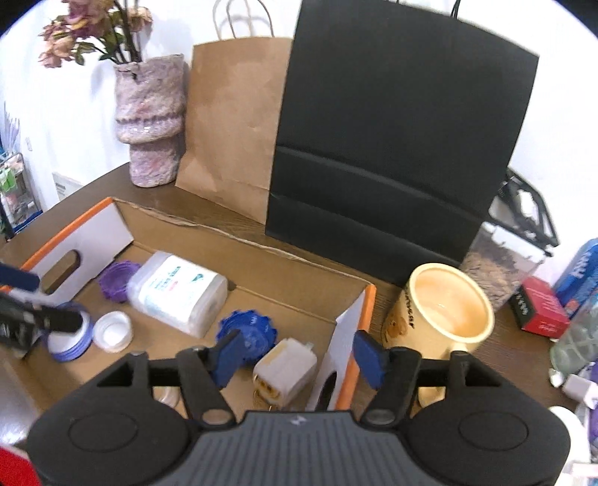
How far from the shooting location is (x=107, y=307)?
0.253 metres

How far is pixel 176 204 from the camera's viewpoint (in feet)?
1.367

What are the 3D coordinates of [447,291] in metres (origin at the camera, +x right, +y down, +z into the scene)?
(0.154, 0.023, 0.262)

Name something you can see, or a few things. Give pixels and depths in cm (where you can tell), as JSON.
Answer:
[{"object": "felt vase", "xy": [150, 112], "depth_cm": 34.7}, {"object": "white plug adapter", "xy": [286, 365], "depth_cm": 20.3}, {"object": "brown paper bag", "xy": [232, 131], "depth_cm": 35.3}, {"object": "cream mug", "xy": [445, 310], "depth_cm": 26.9}, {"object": "red box", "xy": [542, 310]}, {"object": "shallow cardboard box", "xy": [112, 224], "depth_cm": 29.3}]

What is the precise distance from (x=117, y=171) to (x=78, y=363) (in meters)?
0.467

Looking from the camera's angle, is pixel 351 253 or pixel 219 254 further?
pixel 351 253

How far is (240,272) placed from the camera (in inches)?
11.12

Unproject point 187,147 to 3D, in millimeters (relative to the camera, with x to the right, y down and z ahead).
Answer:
(-197, -213, 427)

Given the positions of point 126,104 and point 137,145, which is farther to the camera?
point 137,145

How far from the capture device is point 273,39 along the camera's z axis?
0.868ft

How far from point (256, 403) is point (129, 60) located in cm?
51.3

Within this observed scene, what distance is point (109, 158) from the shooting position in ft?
1.999

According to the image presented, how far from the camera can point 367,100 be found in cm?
23.6

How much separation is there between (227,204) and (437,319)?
336 mm

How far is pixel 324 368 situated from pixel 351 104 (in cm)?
25.8

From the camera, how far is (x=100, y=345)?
21.0 centimetres

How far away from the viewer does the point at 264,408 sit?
0.212 meters
